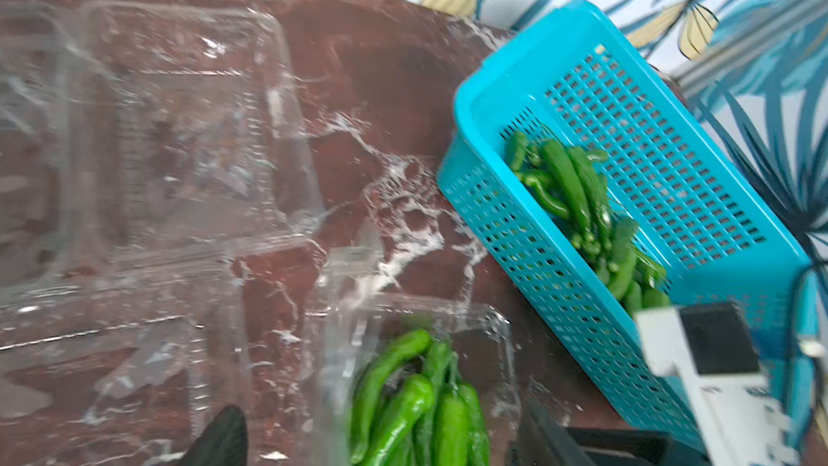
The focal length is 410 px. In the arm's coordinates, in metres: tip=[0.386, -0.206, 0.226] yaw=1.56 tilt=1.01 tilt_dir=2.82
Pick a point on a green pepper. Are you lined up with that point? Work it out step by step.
Green pepper: pixel (411, 344)
Spot straight below the gripper: (237, 414)
Error right in the image ~ 0.114 m
Error up in the image ~ 0.042 m
Image right, in the arm's axes = (cos(yaw), sin(yaw)) = (cos(1.56), sin(1.56)) = (0.011, 1.000)
Image up, in the arm's axes = (-sin(yaw), cos(yaw)) = (-1.000, 0.011)
Move = error right * image right + error up * image up = 0.114 * (0.011, 1.000) + 0.042 * (-1.000, 0.011) = (-0.041, 0.114) m
Goal = tip + move = (0.386, -0.206) + (-0.041, 0.114) = (0.345, -0.092) m
Length of the move = sqrt((-0.041)**2 + 0.114**2) = 0.121 m
Lined up (within 0.02 m)? 0.121 >= 0.02, so no
